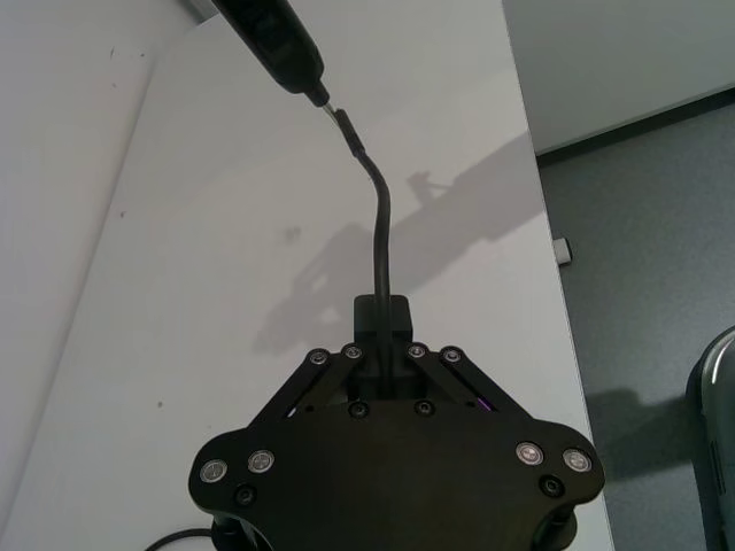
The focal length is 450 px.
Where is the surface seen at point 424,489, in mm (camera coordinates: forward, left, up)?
(100, -13, -47)

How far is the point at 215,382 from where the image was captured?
14.03 inches

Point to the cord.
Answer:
(379, 235)

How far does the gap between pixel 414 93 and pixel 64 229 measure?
49.0 cm

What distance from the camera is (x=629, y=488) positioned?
2.365 feet

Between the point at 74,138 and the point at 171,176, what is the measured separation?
0.203 meters

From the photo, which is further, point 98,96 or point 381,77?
point 98,96

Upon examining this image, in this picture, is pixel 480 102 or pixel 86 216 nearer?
pixel 480 102

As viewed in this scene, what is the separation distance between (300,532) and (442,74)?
0.386 metres

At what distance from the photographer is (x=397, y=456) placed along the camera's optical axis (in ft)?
0.352

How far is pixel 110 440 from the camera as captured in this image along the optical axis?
1.252 feet

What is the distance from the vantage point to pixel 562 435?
0.111 m

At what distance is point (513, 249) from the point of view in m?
0.288

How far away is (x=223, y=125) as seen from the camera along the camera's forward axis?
545 millimetres

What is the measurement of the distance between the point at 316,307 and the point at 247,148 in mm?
244

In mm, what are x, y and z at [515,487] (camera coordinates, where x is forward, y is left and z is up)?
(100, -33, -47)

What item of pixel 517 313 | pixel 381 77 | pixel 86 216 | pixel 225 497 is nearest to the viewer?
pixel 225 497

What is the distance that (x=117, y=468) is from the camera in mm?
365
